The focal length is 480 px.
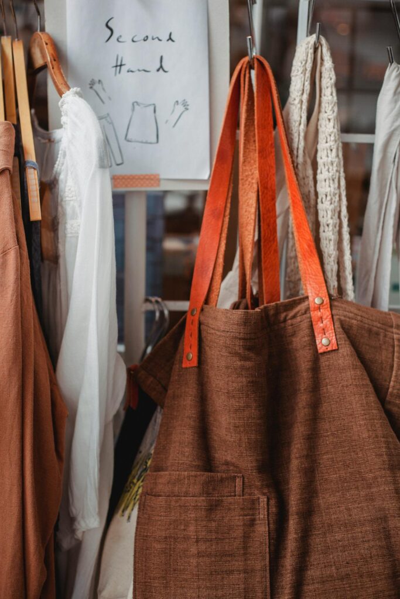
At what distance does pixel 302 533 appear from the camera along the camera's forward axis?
27.0 inches

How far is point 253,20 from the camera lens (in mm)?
888

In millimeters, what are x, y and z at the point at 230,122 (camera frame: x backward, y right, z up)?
(-845, 54, 313)

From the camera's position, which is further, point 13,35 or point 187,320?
point 13,35

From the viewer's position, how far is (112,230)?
758 mm

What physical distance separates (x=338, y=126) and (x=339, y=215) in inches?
6.2

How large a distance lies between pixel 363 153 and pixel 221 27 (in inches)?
15.0

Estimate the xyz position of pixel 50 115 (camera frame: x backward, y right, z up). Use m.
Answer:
(-0.90, -0.28, 0.34)

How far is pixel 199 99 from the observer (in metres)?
0.91

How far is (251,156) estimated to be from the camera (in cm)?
85

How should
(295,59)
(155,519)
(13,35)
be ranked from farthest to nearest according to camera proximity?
(13,35), (295,59), (155,519)

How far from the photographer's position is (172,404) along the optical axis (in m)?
0.79

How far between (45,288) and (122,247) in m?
0.35

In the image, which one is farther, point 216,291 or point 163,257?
point 163,257

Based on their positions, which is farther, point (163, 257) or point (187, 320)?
point (163, 257)

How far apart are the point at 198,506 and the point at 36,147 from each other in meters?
0.69

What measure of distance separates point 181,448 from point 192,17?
767 millimetres

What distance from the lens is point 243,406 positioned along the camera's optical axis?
27.8 inches

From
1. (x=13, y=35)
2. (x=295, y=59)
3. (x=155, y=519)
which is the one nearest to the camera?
(x=155, y=519)

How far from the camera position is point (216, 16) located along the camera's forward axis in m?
0.90

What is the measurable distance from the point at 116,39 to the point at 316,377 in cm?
71

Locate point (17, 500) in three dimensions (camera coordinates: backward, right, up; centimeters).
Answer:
(-66, -25, -28)

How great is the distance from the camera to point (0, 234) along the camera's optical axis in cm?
68
